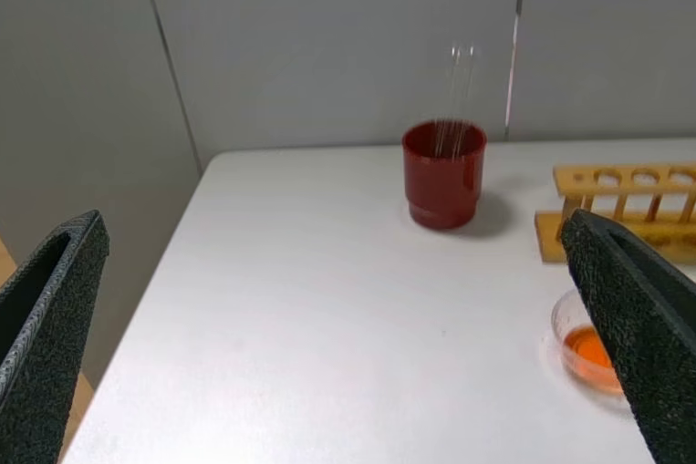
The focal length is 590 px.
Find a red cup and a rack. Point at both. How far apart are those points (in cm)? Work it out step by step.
Red cup: pixel (446, 212), depth ~ 59.0 cm
Rack: pixel (645, 188), depth ~ 47.6 cm
Offset across the image ~ 13.3 cm
Depth offset = 59.0 - 47.6 = 11.4 cm
Distance = sqrt(offset across the image**2 + depth offset**2) = sqrt(13.3**2 + 11.4**2) = 17.5 cm
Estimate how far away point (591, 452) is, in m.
0.41
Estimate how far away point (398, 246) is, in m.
0.59
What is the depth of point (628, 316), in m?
0.10
